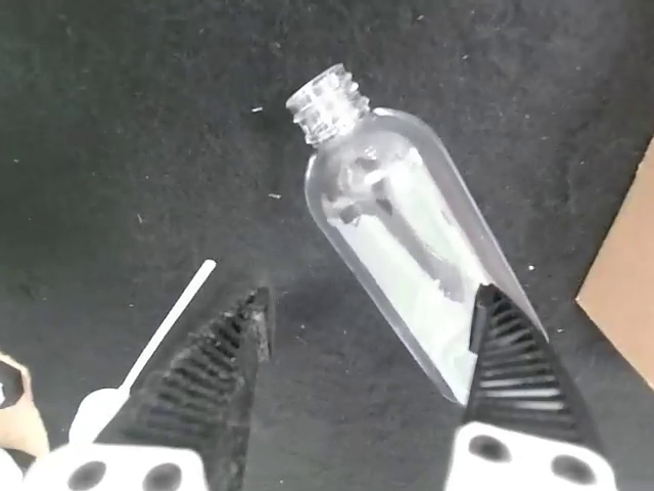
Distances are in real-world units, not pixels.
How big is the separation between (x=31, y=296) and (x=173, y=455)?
12.7cm

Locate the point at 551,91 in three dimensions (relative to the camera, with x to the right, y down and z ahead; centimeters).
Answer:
(7.2, -4.7, 14.6)

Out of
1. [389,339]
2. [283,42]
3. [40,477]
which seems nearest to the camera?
[40,477]

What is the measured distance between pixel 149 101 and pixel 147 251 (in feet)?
0.17

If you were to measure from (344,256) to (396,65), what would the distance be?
0.213 ft

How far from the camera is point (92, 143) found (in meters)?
0.15

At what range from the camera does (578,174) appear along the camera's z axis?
15.9 cm

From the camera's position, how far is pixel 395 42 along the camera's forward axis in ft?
0.45

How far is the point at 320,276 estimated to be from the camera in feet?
0.56

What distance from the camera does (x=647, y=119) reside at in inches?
5.97

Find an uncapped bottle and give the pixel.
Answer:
(409,247)

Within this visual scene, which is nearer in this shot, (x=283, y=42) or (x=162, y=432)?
(x=162, y=432)

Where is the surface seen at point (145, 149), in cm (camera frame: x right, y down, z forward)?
(-5.6, -2.9, 14.9)

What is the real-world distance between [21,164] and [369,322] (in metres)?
0.13

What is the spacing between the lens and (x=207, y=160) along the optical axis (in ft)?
0.49

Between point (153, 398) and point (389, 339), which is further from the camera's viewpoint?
point (389, 339)

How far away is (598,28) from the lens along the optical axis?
13.9 centimetres

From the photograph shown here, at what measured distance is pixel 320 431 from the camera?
0.20m
